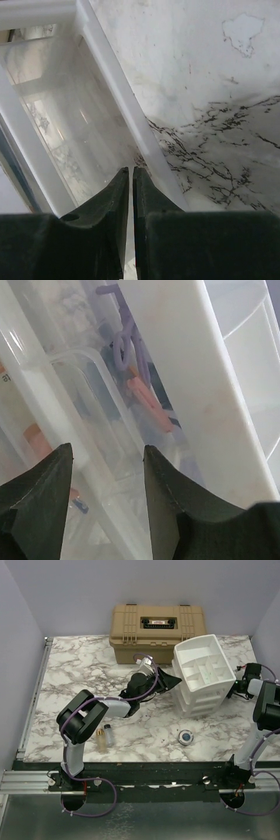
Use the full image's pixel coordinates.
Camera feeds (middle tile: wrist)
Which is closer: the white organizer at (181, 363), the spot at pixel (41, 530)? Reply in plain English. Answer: Of the white organizer at (181, 363) and the spot at pixel (41, 530), the shallower in depth is the spot at pixel (41, 530).
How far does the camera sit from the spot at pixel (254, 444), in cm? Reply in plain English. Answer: The spot at pixel (254, 444) appears at a camera distance of 12.9cm.
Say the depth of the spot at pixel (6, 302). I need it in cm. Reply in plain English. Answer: The depth of the spot at pixel (6, 302) is 13.5cm.
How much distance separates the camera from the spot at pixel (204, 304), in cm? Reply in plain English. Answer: Looking through the camera, the spot at pixel (204, 304) is about 11.0cm away.
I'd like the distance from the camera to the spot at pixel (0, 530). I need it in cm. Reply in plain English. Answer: Seen from the camera, the spot at pixel (0, 530) lies at a depth of 6.1cm.
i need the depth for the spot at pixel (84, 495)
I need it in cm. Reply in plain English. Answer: The spot at pixel (84, 495) has a depth from the camera of 16.5cm.
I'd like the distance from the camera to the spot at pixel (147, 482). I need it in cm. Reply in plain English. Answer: The spot at pixel (147, 482) appears at a camera distance of 12.7cm.
